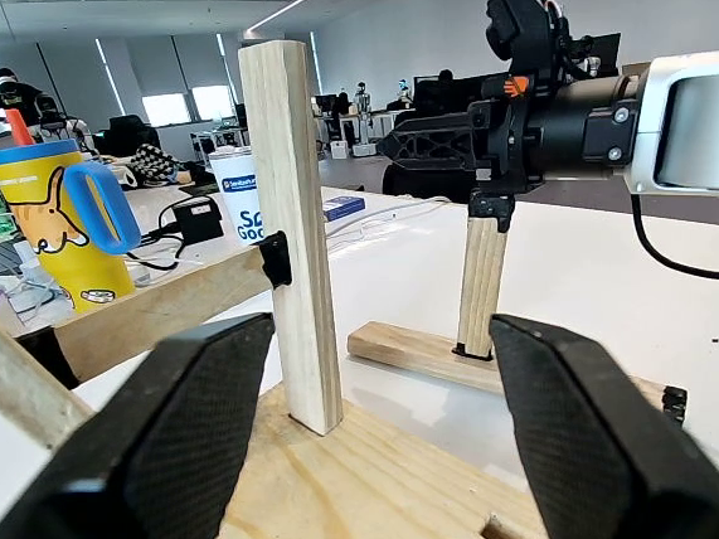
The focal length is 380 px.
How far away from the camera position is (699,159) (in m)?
0.160

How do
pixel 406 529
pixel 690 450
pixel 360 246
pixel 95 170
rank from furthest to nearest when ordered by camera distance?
pixel 360 246 > pixel 95 170 > pixel 406 529 > pixel 690 450

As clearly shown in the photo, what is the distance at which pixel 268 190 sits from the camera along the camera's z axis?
0.212m

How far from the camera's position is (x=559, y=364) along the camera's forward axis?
0.064 m

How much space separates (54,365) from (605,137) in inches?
9.99

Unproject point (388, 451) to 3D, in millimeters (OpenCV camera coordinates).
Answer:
(17, 104, 210)

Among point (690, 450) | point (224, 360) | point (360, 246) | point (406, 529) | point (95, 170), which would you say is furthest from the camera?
point (360, 246)

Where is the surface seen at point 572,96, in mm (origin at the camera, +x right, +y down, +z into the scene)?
(108, -88, 197)

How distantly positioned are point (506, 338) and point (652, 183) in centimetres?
14.6

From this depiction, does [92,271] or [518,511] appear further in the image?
[92,271]

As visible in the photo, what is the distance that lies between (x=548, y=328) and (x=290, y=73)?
0.562 feet

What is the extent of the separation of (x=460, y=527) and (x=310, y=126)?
0.207 m

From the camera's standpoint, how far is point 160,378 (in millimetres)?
62

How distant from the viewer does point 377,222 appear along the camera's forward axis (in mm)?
709

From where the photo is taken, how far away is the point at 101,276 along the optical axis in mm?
456

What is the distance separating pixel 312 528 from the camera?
0.569ft

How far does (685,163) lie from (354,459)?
8.47 inches

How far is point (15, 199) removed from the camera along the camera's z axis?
40.7 centimetres

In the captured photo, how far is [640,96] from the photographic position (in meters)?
0.176

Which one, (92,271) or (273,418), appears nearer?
(273,418)

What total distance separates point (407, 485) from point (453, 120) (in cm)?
20.0

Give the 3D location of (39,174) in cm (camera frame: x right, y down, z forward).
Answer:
(-31.9, -9.4, 40.4)

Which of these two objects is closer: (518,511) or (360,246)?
(518,511)
